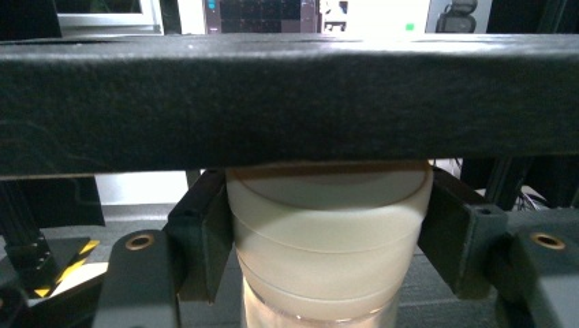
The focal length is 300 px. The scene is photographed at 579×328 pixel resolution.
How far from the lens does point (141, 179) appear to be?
1.411 metres

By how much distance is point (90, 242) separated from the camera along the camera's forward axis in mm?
1326

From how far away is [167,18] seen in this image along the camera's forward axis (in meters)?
0.281

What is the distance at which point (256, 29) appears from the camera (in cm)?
149.9
